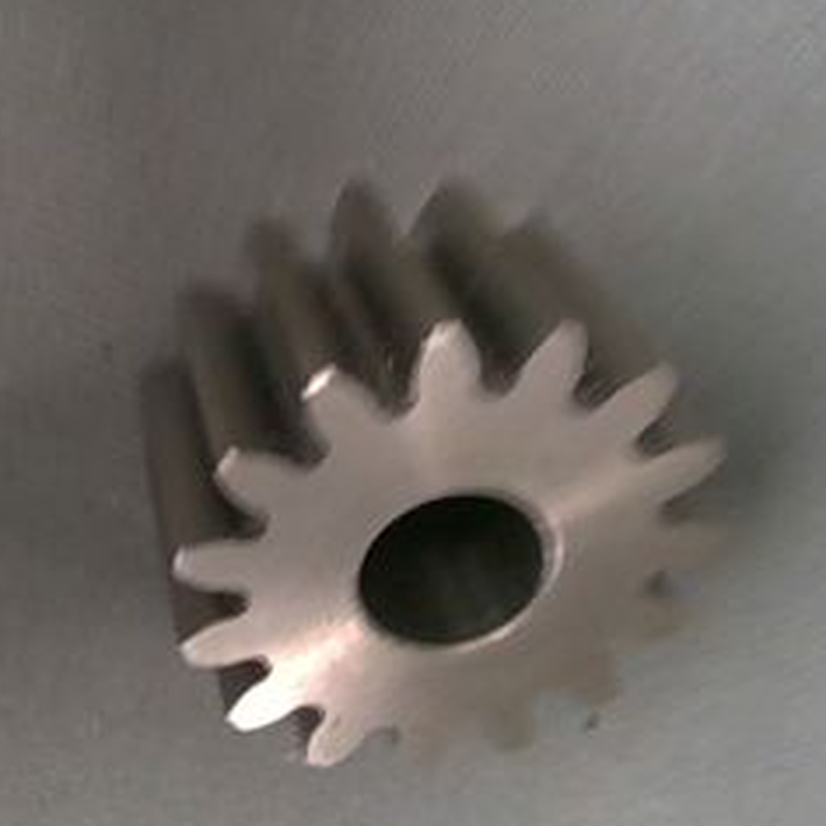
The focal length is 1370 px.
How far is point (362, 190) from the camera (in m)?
0.116
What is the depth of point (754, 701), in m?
0.156
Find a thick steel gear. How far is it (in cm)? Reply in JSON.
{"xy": [418, 467], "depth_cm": 9.9}
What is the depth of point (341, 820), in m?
0.155
